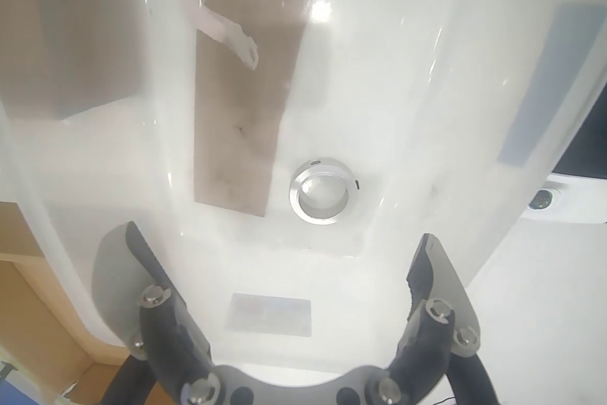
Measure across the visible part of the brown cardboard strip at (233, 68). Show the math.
Actual size ≈ 5.9 cm
Endpoints: (196, 59), (291, 82)
Apparent size = √((291 - 196)² + (82 - 59)²) = 98 px
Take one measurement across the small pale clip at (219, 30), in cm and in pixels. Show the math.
Actual size ≈ 1.4 cm
Endpoints: (213, 39), (228, 19)
Apparent size = √((228 - 213)² + (39 - 19)²) = 25 px
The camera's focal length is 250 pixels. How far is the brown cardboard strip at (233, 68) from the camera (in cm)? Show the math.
Depth = focal length × actual size / apparent size = 250 × 5.9 / 98 = 15.1 cm
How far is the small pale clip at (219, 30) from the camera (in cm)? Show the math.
Depth = focal length × actual size / apparent size = 250 × 1.4 / 25 = 14.0 cm
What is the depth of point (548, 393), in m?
1.667
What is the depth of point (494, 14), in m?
0.124
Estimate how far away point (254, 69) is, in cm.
15.0
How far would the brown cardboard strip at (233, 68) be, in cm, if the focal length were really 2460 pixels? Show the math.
Depth = focal length × actual size / apparent size = 2460 × 5.9 / 98 = 148.1 cm
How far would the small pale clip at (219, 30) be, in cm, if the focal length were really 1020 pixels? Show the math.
Depth = focal length × actual size / apparent size = 1020 × 1.4 / 25 = 57.1 cm
